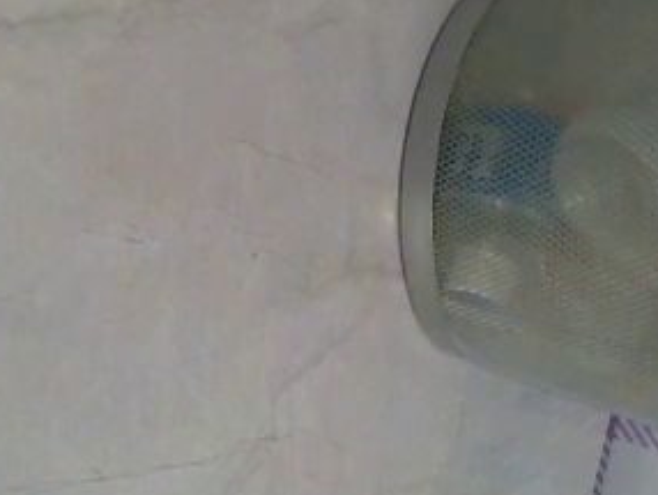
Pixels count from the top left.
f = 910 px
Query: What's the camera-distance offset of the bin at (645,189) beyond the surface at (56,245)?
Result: Depth difference is 107 mm.
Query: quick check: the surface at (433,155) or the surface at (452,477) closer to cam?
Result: The surface at (433,155) is nearer the lens.
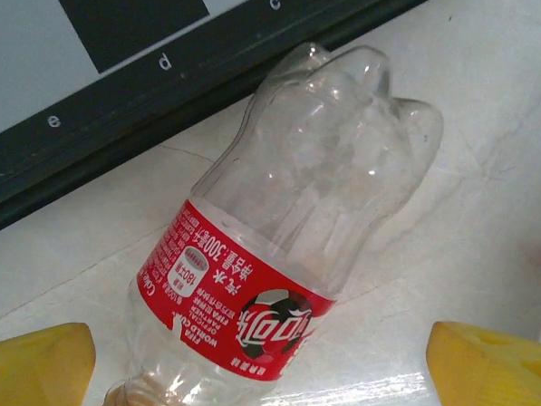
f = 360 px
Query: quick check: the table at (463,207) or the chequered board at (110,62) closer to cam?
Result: The chequered board is nearer the lens.
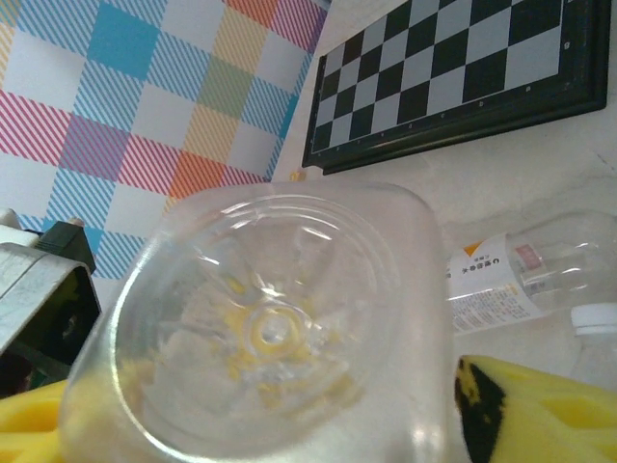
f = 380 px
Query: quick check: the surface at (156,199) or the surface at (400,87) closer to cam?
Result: The surface at (400,87) is nearer the lens.
